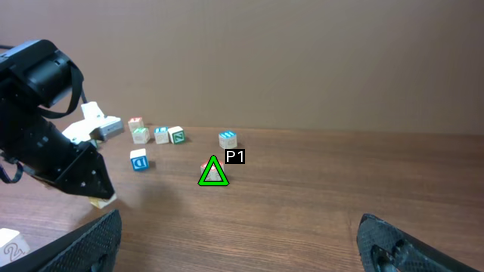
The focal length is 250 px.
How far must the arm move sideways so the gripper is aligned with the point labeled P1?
4.6 cm left
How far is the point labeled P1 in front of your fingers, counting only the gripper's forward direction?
28.0 cm
